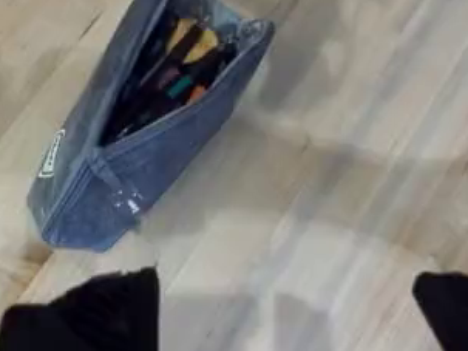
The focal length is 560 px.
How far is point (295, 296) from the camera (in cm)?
45.2
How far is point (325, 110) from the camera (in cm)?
48.1
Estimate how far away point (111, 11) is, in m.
0.49
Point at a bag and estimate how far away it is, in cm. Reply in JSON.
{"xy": [105, 178], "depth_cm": 36.7}
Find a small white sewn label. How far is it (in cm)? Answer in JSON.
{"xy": [47, 172], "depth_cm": 41.5}
